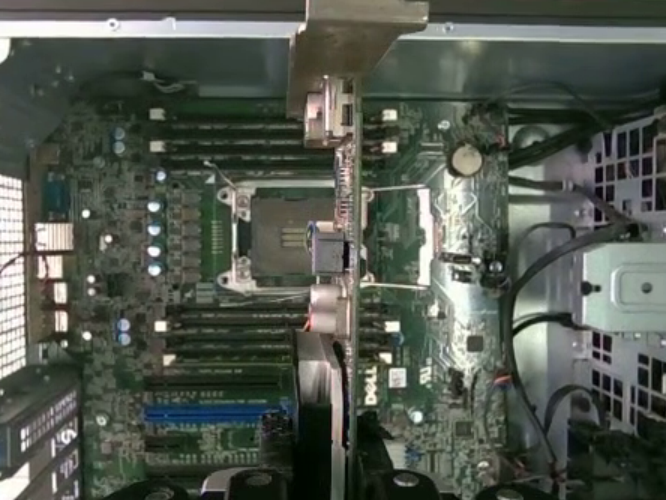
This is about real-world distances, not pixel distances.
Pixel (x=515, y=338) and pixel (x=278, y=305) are 16.7 centimeters apart.
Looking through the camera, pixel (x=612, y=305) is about 32.9 centimeters away.
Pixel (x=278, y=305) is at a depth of 39.0 centimeters.
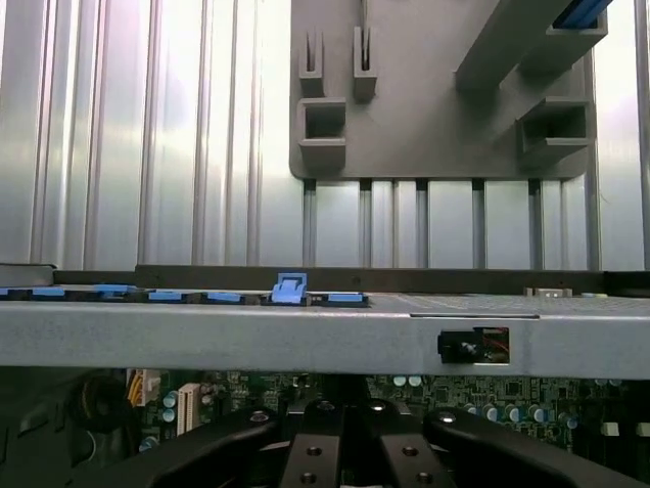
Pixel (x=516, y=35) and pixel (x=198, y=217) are 22.9 centimeters apart.
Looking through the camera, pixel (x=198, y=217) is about 28.8 centimeters away.
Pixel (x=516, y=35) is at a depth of 22.4 centimeters.
